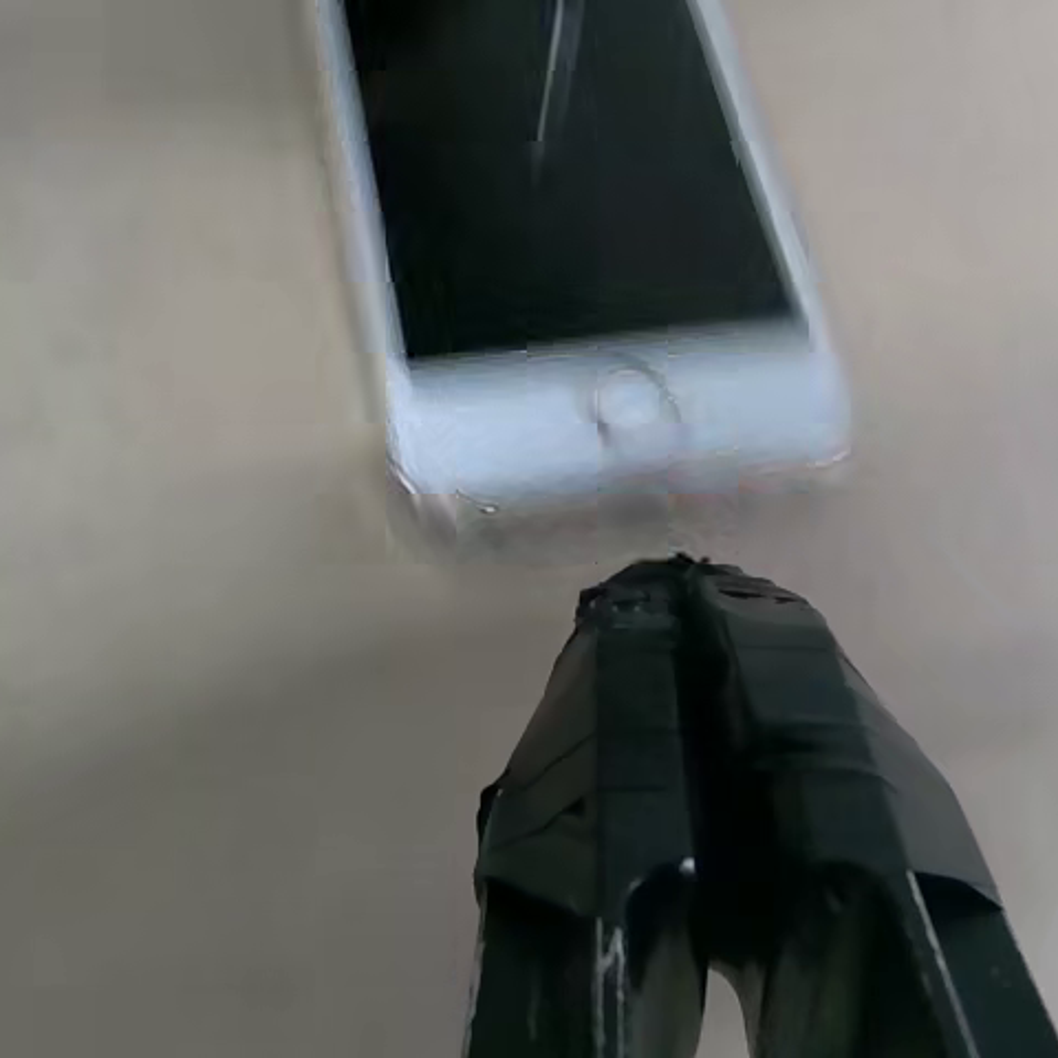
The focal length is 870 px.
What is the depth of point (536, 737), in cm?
6.8
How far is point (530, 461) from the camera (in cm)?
11.4
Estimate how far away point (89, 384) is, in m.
0.109
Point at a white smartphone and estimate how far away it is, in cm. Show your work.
Pixel: (594, 329)
Edge pixels: (348, 271), (787, 207)
Size in the image = √((787 − 348)² + (271 − 207)²) = 444 px
Physical size ≈ 6.7 cm
Depth = focal length × physical size ÷ size in the image = 870 × 6.7 ÷ 444 = 13.1 cm
